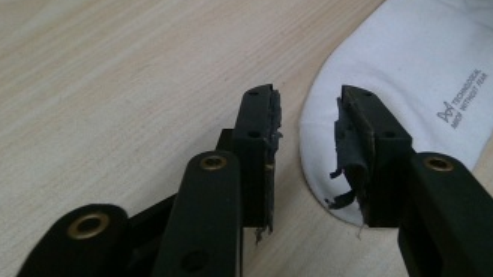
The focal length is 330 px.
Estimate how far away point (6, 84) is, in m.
0.127
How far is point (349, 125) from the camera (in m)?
0.089
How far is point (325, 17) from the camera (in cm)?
17.3
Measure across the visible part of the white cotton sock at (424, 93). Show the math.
Real size: about 8.0 cm
Edges: (355, 32), (483, 146)
Size in the image = sqrt((483 - 355)^2 + (146 - 32)^2) = 171 px
